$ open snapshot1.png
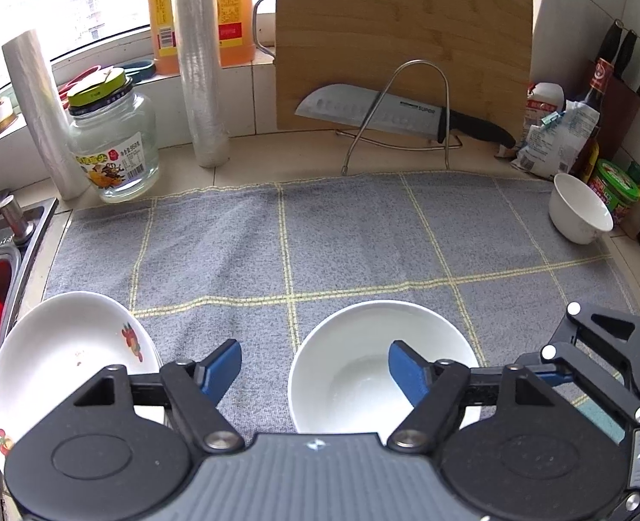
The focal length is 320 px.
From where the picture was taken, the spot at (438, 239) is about 325 millimetres away.
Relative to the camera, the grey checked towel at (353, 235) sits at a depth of 317 millimetres.
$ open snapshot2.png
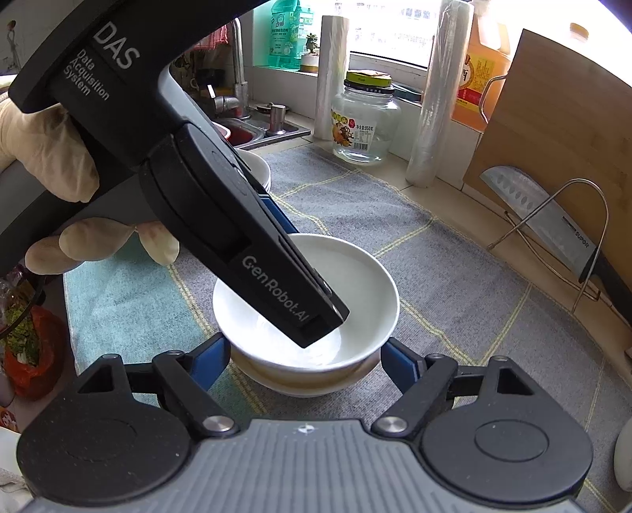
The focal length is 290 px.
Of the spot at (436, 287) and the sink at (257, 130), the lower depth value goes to the spot at (436, 287).
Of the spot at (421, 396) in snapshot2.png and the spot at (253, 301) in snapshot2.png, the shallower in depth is the spot at (421, 396) in snapshot2.png.
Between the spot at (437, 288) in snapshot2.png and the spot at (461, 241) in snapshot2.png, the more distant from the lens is the spot at (461, 241) in snapshot2.png.
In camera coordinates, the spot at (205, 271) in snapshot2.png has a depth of 272 millimetres.
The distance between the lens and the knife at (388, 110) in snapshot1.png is 337 millimetres.
